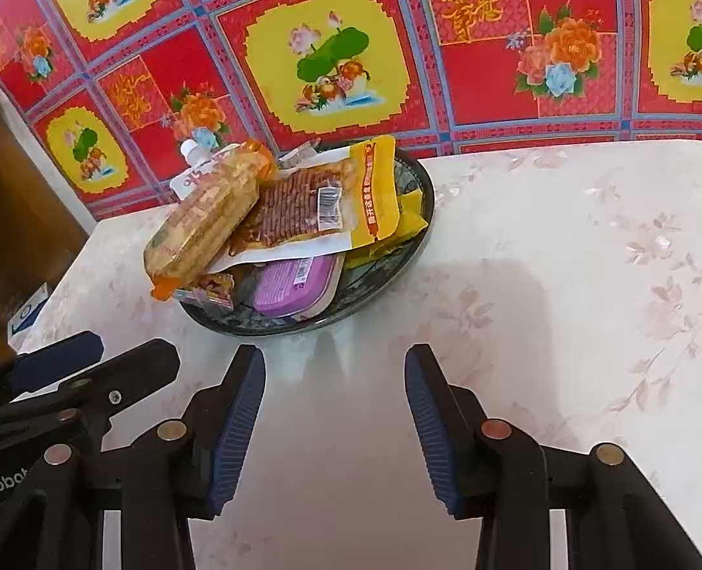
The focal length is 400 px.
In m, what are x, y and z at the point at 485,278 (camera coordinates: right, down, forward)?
(0.069, -0.002, 0.196)

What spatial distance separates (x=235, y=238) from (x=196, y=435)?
146mm

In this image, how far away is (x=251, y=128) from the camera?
0.303 m

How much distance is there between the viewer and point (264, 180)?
0.208 m

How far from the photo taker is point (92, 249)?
1.158 feet

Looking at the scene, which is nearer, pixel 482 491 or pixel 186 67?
pixel 482 491

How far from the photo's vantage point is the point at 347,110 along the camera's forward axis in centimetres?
27.7

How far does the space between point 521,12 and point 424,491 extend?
0.885 feet

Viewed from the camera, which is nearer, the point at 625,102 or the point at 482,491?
the point at 482,491

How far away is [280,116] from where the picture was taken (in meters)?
0.290

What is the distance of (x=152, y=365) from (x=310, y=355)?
0.271 ft

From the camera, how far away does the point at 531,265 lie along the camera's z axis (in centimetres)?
19.0

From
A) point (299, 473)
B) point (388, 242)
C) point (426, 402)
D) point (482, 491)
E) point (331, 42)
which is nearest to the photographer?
point (482, 491)

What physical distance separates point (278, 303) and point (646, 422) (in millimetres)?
176

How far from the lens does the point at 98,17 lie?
0.221 meters

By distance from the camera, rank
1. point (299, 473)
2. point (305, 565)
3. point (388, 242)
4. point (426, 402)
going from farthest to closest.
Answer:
1. point (388, 242)
2. point (299, 473)
3. point (305, 565)
4. point (426, 402)

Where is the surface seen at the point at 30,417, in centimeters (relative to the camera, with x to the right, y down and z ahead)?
(-9.3, 4.2, 8.3)

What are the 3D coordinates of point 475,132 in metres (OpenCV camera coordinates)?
(0.095, -0.113, 0.270)

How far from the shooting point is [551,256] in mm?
188

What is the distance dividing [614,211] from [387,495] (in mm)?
192

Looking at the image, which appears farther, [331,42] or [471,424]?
[331,42]

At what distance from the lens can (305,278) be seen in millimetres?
183

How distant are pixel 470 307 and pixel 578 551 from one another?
139 millimetres
